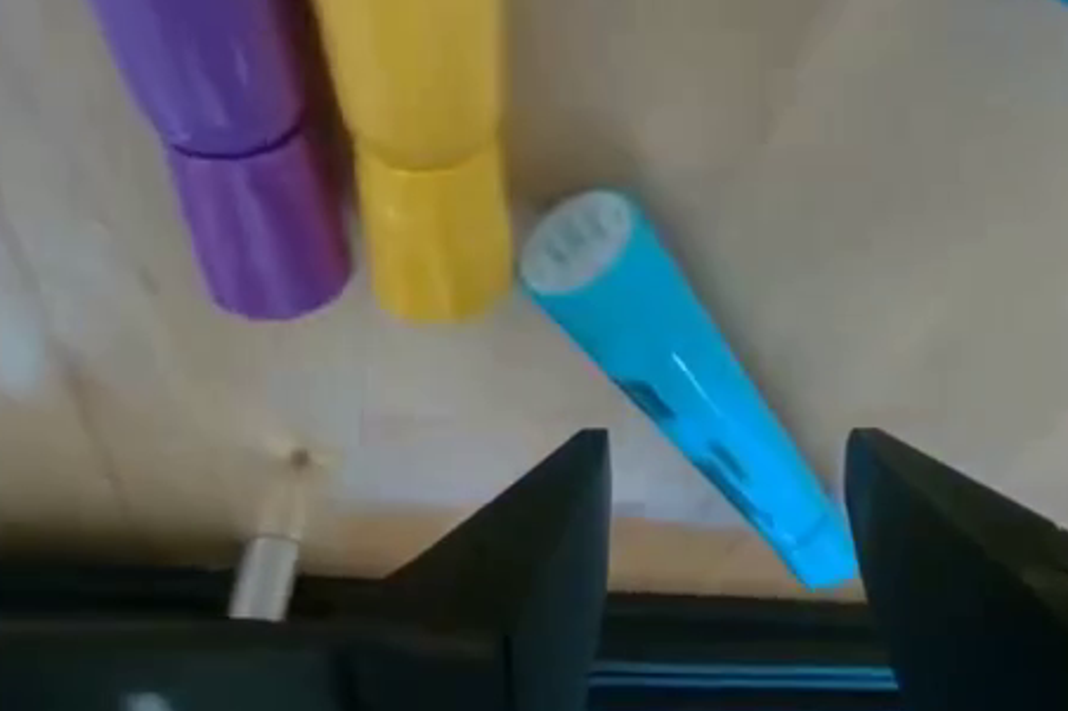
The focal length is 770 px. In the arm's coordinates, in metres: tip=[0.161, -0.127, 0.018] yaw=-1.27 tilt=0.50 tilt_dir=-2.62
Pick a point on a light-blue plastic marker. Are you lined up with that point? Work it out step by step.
Light-blue plastic marker: at (681, 381)
Going straight down, the gripper lands at: (707, 417)
Gap right in the image ≈ -0.003 m
Gap up in the image ≈ 0.009 m
Image right, in the arm's axes = (cos(yaw), sin(yaw)) = (cos(-1.27), sin(-1.27)) = (0.296, -0.955)
Image up, in the arm's axes = (-sin(yaw), cos(yaw)) = (0.955, 0.296)
Move = gap right * image right + gap up * image up = -0.003 * (0.296, -0.955) + 0.009 * (0.955, 0.296) = (0.008, 0.006) m
Target = tip + move = (0.161, -0.127) + (0.008, 0.006) = (0.169, -0.121) m
Length of the move = sqrt(0.008^2 + 0.006^2) = 0.010 m
Lined up (within 0.02 m)? 0.010 < 0.02, so yes
